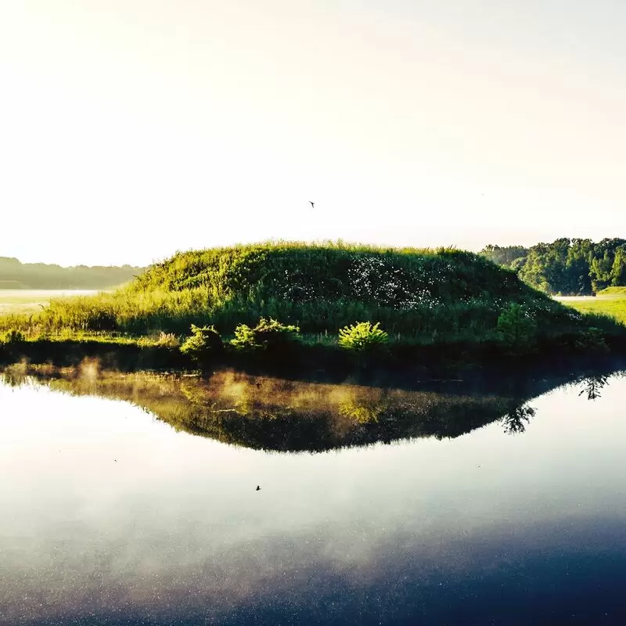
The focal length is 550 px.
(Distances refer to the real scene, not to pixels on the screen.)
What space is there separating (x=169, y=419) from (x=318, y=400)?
4.89m

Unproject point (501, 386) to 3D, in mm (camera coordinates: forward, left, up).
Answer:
(20891, -7188, -2824)

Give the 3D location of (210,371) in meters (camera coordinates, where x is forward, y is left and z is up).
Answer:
(22.42, 4.19, -2.39)

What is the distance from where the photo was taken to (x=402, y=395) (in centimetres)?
1880

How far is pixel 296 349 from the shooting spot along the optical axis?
23.7 metres

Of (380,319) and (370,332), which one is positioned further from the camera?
(380,319)

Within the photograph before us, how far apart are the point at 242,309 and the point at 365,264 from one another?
39.8ft

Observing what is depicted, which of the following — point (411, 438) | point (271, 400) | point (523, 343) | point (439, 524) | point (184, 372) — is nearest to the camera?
point (439, 524)

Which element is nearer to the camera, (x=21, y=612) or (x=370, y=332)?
(x=21, y=612)

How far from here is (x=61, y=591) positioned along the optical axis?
7.33 metres

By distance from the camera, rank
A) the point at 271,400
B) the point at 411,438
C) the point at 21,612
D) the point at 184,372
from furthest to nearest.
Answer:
the point at 184,372 → the point at 271,400 → the point at 411,438 → the point at 21,612

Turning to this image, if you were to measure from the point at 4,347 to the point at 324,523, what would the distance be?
21.8m

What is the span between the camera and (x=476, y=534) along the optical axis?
8.84 meters

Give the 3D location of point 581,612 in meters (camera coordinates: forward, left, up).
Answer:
(6.87, -3.36, -3.76)

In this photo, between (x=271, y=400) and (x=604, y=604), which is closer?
(x=604, y=604)

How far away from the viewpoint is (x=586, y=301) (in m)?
59.6

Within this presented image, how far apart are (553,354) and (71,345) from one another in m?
23.5

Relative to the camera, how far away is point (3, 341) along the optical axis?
25547 millimetres

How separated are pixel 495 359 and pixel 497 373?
266cm

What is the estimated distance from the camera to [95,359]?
24109 mm

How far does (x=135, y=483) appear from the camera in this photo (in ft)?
36.0

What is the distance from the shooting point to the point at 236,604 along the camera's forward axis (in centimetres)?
693

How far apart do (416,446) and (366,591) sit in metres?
6.62
